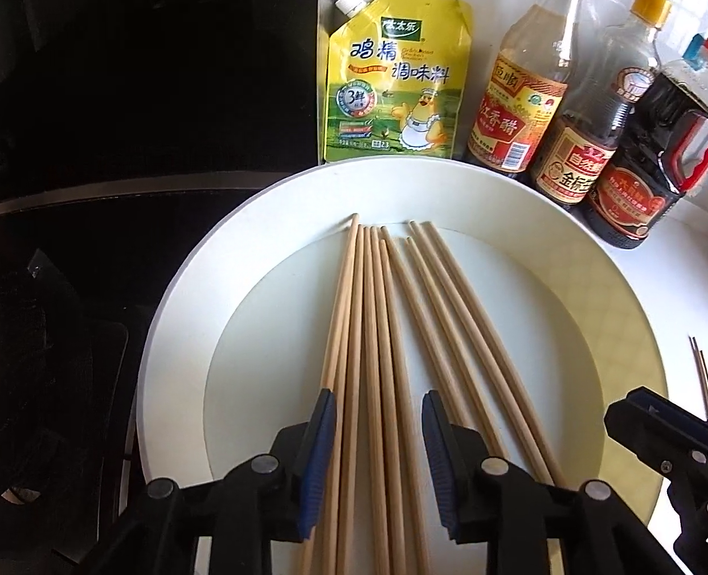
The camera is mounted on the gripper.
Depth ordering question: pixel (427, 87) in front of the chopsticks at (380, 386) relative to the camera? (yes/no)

No

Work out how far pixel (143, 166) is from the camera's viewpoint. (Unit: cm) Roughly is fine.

29 centimetres

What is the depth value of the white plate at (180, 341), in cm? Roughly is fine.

16 centimetres

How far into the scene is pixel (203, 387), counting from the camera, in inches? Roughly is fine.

7 inches

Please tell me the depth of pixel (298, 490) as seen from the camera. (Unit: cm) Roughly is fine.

7 centimetres

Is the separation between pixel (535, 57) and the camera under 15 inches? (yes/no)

Yes

